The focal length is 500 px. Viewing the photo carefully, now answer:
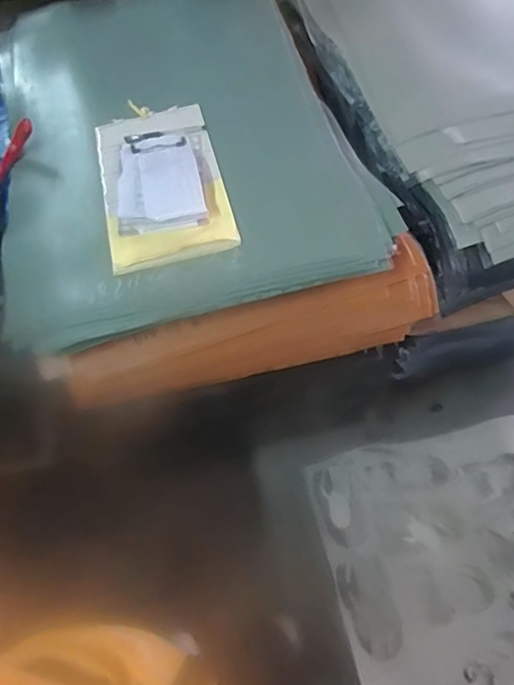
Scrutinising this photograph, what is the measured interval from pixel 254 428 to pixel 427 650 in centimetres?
56.9

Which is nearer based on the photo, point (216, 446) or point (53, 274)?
point (53, 274)

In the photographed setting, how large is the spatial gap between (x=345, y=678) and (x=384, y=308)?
29.89 inches

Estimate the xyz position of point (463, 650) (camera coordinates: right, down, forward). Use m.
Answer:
(0.403, 0.603, 0.983)

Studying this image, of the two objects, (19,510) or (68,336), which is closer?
(68,336)

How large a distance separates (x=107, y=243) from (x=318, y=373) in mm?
537

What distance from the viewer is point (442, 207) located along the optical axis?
887mm

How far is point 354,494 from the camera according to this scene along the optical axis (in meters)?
1.12

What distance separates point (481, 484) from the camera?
1099 mm

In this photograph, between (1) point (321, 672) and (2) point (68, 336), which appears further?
(1) point (321, 672)

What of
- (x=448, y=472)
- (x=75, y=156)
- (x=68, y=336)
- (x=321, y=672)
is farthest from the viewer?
(x=448, y=472)

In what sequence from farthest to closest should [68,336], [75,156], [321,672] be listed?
[321,672]
[75,156]
[68,336]

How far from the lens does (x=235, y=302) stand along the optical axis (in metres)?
0.78

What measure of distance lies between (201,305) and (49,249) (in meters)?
0.29

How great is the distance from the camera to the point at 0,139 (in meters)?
1.07

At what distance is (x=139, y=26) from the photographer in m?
1.07

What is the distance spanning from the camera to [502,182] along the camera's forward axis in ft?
2.96

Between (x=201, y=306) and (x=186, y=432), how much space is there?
49.8cm

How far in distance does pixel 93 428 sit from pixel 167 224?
0.60 meters

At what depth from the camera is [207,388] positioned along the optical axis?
3.714 feet

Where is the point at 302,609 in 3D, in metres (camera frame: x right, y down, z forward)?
(0.097, 0.574, 1.081)

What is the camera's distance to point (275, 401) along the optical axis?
3.800ft

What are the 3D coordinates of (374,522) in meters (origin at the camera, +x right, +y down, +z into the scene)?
(0.253, 0.387, 1.082)
